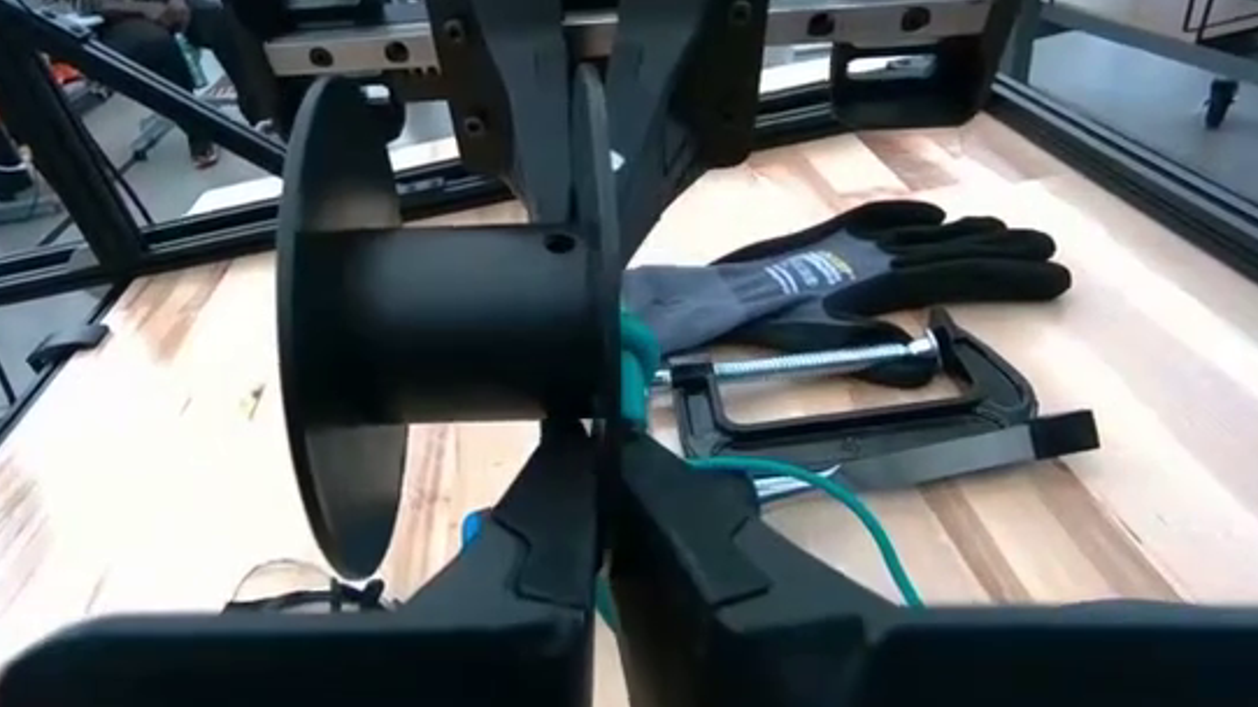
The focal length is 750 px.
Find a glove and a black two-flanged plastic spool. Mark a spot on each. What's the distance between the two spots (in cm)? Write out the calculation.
Glove: at (789, 296), depth ≈ 40.6 cm
Black two-flanged plastic spool: at (442, 319), depth ≈ 9.6 cm
Difference in the image plane ≈ 15.4 cm
Depth difference = 40.6 - 9.6 = 31.0 cm
Straight-line distance = sqrt(difference in the image plane^2 + depth difference^2) = sqrt(15.4^2 + 31.0^2) = 34.6 cm
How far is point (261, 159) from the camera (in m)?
0.623
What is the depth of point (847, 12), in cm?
16.7
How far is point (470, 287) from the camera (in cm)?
9.8
